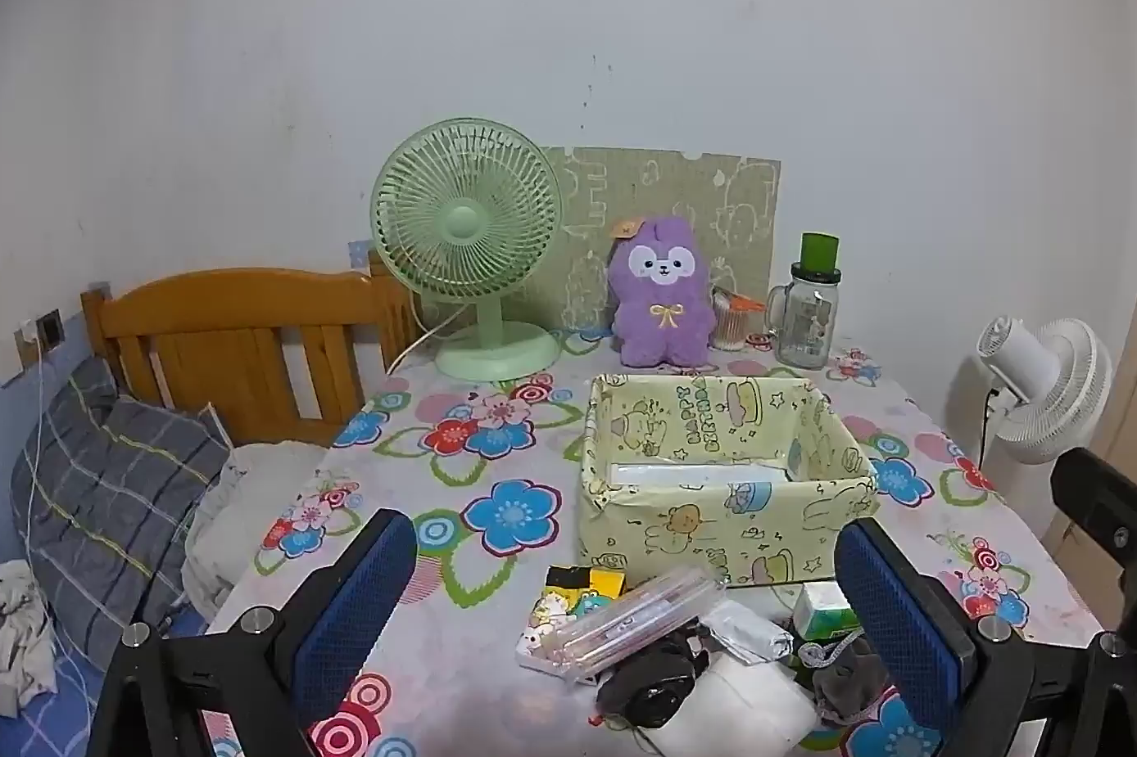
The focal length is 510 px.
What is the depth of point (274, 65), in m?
0.573
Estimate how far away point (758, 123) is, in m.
0.673
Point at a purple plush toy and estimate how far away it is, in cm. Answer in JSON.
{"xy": [656, 272], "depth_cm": 66.6}
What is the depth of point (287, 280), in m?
0.701
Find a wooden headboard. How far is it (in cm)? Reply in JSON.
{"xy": [210, 327], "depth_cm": 72.4}
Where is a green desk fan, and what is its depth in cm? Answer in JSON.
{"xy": [464, 198], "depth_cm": 49.0}
